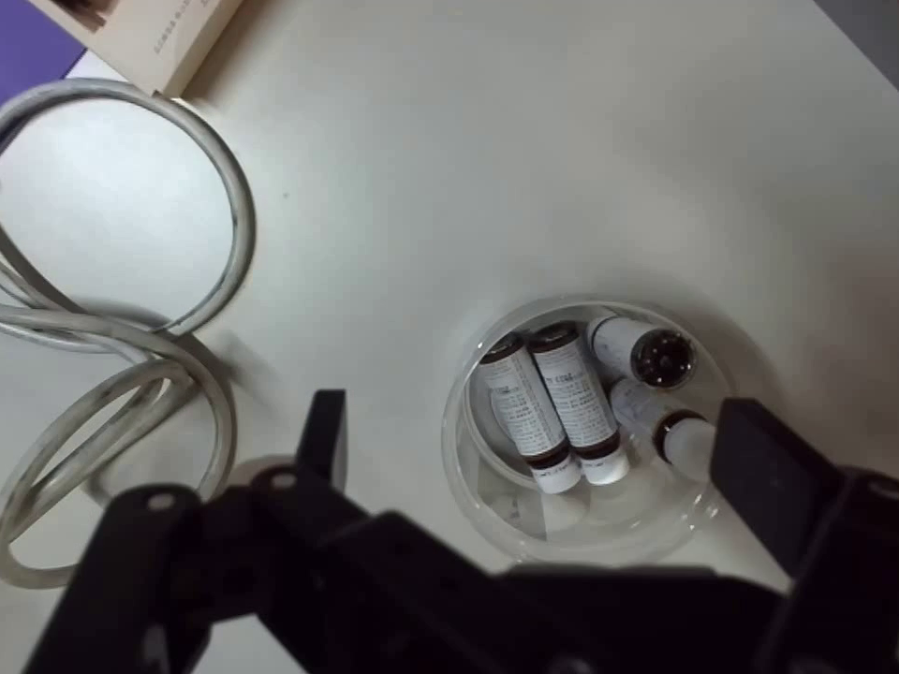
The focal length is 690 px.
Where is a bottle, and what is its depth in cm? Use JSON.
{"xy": [554, 344], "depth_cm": 32.0}
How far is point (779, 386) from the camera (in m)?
0.344
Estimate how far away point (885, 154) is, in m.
0.319
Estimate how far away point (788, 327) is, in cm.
33.7
